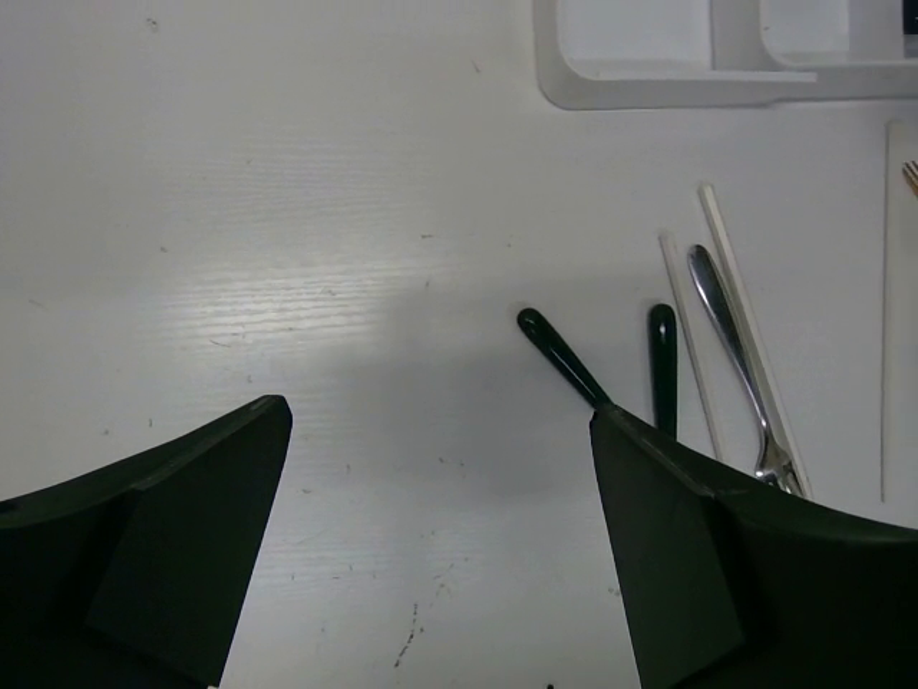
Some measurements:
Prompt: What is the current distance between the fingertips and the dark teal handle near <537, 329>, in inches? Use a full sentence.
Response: The straight-line distance between the gripper tips and the dark teal handle near <537, 329> is 6.7 inches.

